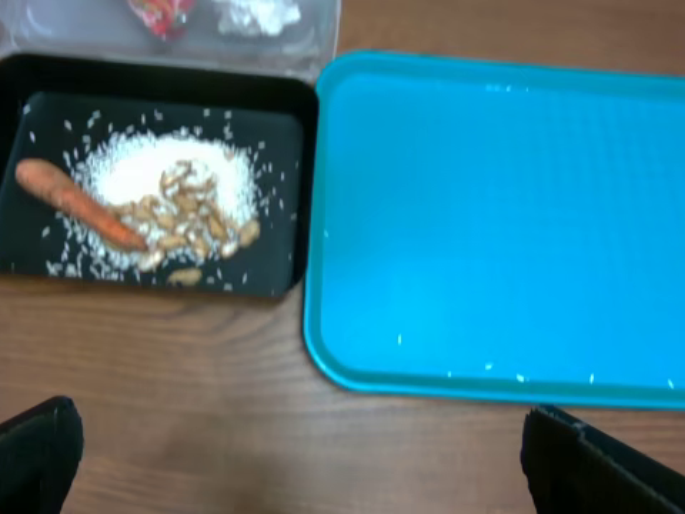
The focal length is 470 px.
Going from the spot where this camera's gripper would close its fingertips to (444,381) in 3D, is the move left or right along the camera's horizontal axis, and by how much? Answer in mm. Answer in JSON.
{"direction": "right", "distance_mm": 86}

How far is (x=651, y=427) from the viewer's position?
0.377 m

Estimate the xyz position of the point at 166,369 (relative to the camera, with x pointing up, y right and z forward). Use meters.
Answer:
(-0.084, -0.132, 0.338)

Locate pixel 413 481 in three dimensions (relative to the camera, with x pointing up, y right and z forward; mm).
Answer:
(-163, 51, 340)

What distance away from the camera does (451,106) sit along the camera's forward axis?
1.456 ft

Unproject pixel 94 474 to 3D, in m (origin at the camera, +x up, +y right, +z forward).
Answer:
(-0.153, -0.174, 0.309)

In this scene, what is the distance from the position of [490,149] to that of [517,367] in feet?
0.638

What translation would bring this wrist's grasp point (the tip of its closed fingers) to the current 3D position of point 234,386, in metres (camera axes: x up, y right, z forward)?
(-0.063, -0.072, 0.246)

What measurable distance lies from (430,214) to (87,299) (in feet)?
0.944

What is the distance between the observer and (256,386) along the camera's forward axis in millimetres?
343

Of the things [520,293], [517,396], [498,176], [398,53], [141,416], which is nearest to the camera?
[141,416]

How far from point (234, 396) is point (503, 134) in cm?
33.0

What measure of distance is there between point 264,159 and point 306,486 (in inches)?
10.28

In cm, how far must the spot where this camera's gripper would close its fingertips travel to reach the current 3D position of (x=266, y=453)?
26.3

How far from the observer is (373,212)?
0.399 m

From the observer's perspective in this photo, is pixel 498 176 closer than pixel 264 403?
No

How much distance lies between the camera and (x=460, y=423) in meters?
0.358

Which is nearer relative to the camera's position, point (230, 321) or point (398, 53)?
point (230, 321)

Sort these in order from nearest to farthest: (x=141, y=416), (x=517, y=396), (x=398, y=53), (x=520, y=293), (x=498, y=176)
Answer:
(x=141, y=416)
(x=517, y=396)
(x=520, y=293)
(x=498, y=176)
(x=398, y=53)

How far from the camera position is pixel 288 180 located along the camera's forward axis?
39.6 cm

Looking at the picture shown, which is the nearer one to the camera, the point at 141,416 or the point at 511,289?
the point at 141,416

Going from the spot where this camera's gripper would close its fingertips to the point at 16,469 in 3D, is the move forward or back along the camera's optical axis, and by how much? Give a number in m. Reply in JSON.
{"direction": "back", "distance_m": 0.024}

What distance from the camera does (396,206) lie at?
1.325 ft

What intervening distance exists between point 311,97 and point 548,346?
0.916 ft

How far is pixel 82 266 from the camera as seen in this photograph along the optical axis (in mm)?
348

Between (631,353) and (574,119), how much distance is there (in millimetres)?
219

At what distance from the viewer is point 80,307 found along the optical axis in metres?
0.341
